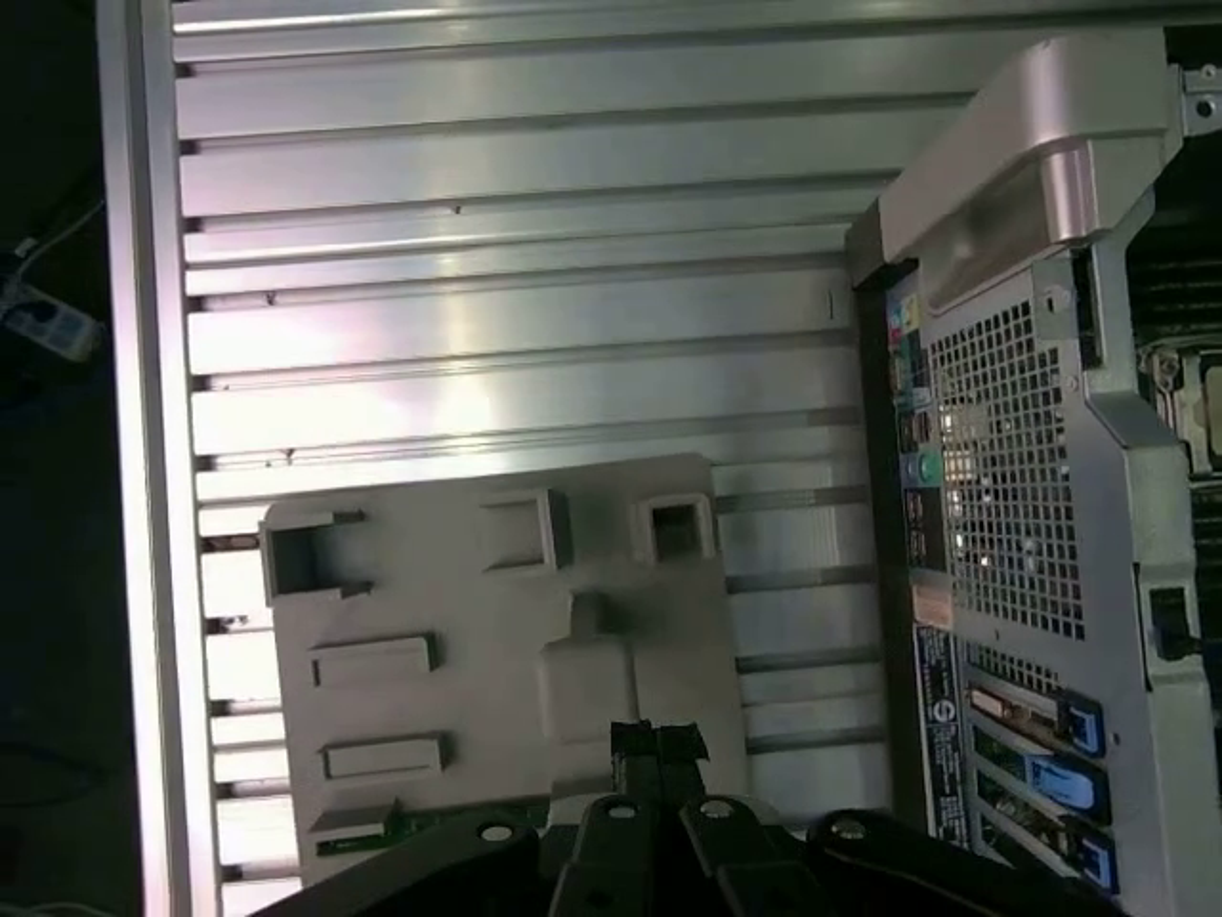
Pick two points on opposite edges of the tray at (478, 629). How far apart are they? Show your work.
True size: about 21.6 cm
Edge pixels: (282, 690), (730, 628)
Apparent size = sqrt((730 - 282)^2 + (690 - 628)^2) = 452 px
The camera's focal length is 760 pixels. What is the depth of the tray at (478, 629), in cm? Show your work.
Distance from the camera = focal length * true size / apparent size = 760 * 21.6 / 452 = 36.3 cm
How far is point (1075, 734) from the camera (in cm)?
23.3
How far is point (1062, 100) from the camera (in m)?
0.21
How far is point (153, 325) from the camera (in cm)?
37.1
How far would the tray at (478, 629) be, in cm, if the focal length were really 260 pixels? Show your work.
Distance from the camera = focal length * true size / apparent size = 260 * 21.6 / 452 = 12.4 cm
